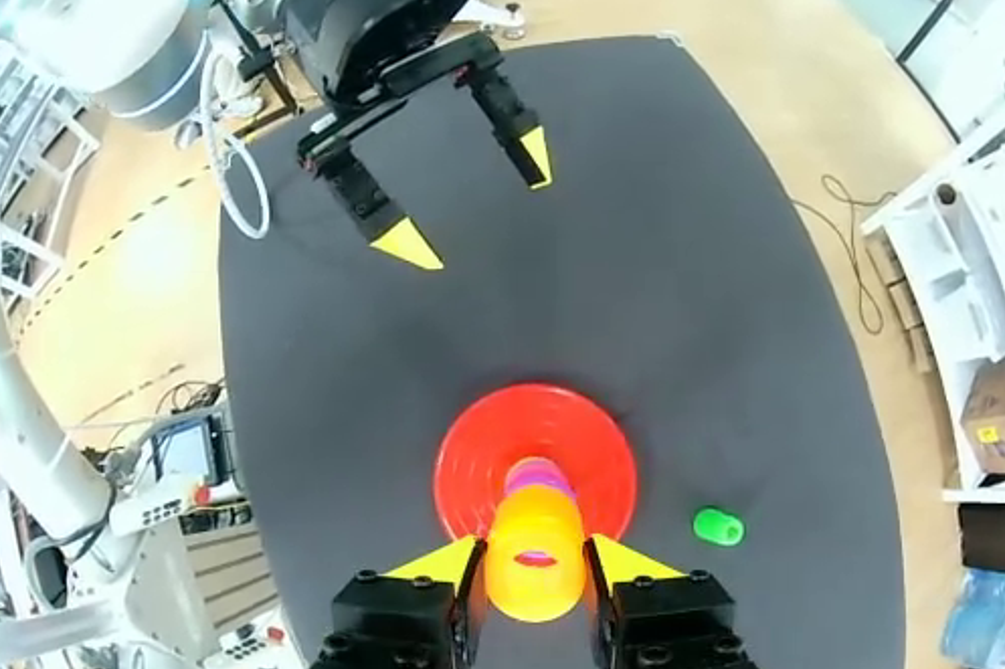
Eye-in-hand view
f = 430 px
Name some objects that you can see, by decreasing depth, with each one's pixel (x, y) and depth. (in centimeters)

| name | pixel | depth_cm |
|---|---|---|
| cardboard box | [880, 251] | 117.2 |
| cardboard box | [900, 296] | 112.9 |
| red plate | [504, 427] | 34.4 |

